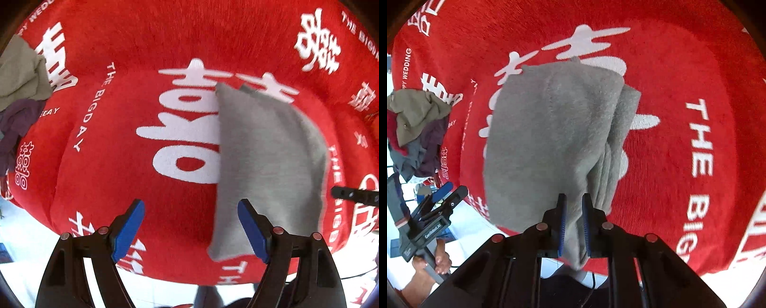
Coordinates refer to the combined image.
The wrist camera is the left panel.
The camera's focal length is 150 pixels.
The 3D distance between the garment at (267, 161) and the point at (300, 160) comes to 6.4 centimetres.
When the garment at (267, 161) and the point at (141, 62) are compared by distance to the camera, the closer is the garment at (267, 161).
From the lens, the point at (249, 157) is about 17.2 centimetres away.
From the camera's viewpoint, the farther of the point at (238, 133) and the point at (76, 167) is the point at (76, 167).
